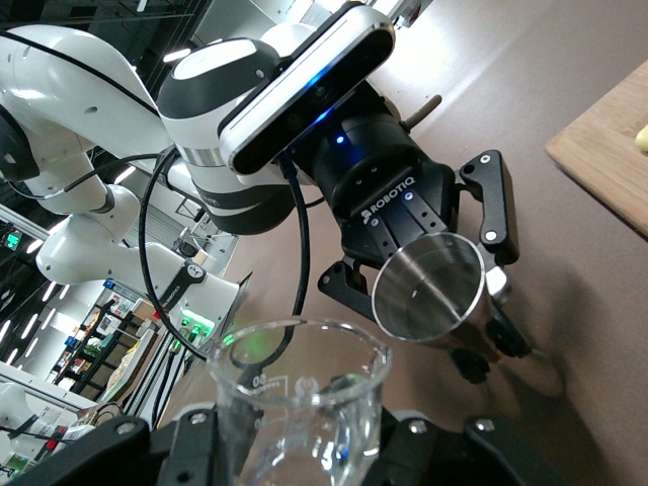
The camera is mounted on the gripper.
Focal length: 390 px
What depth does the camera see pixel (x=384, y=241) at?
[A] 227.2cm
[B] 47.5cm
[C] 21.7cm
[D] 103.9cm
C
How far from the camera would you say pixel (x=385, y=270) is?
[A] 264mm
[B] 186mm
B
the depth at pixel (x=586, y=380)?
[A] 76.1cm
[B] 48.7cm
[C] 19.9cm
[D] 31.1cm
C
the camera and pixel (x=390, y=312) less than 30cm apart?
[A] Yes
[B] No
A
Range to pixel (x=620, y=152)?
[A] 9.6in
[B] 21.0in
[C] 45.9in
A
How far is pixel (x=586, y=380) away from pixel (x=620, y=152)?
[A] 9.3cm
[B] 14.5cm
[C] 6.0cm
B
